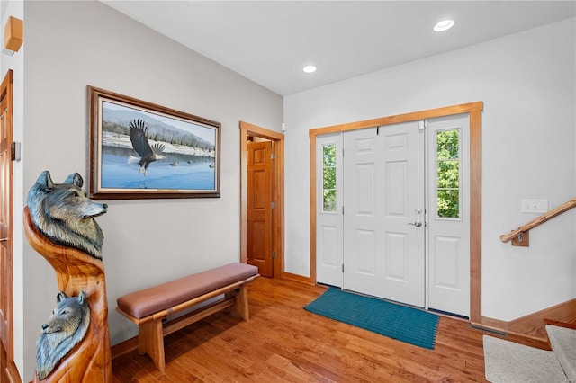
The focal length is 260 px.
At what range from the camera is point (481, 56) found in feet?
8.21

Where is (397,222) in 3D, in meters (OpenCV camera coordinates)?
(1.28, 0.36, 2.98)

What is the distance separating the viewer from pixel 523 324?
2281 millimetres

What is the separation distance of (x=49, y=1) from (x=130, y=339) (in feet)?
8.38

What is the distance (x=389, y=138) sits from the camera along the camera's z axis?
9.99 ft

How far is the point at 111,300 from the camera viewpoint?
1989 mm

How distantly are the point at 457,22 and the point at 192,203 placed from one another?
294cm

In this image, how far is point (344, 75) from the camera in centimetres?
320

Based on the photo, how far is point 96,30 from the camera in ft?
6.35

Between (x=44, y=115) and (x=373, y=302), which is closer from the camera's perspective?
(x=44, y=115)

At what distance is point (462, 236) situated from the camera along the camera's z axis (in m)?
2.62

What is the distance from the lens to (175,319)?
7.73ft

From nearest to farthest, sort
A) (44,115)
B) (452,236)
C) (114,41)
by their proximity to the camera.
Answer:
(44,115), (114,41), (452,236)

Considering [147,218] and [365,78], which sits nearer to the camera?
[147,218]

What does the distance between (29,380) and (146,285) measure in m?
0.82

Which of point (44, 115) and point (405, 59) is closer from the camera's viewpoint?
point (44, 115)

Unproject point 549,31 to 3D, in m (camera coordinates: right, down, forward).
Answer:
(2.27, -1.39, 2.22)

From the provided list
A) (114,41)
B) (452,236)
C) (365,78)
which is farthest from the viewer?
(365,78)

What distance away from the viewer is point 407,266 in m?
2.91

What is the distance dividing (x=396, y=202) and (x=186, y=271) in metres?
2.41

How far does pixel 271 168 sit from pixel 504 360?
3164 mm

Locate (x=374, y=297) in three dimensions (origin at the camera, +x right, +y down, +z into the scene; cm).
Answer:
(106, 130, 312)

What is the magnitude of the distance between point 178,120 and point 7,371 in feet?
7.50
